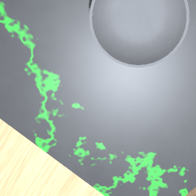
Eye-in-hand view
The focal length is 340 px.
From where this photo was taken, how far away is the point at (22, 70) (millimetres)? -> 422 millimetres
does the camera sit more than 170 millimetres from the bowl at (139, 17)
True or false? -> True
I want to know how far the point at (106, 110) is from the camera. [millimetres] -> 435 millimetres
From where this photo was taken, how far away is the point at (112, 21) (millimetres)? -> 388 millimetres
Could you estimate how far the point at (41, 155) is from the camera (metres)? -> 0.466 metres
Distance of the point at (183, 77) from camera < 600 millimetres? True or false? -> True
